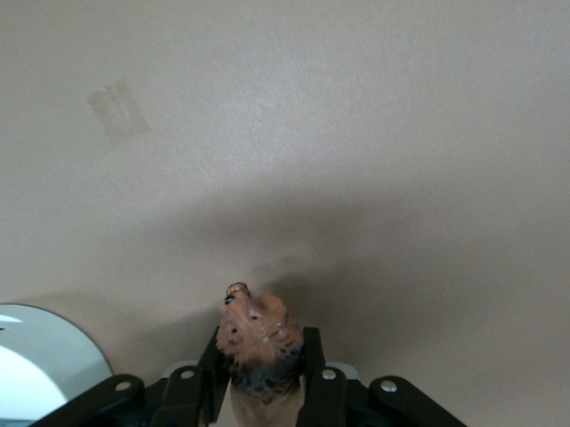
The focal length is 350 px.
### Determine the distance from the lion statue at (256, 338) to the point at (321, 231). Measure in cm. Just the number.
7.8

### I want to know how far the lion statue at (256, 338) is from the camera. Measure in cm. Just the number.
12.9

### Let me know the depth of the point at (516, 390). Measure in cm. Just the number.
20.6

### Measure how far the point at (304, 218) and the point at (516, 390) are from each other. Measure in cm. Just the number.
16.7

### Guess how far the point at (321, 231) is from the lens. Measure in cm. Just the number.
19.1

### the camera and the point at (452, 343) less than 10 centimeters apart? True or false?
False.

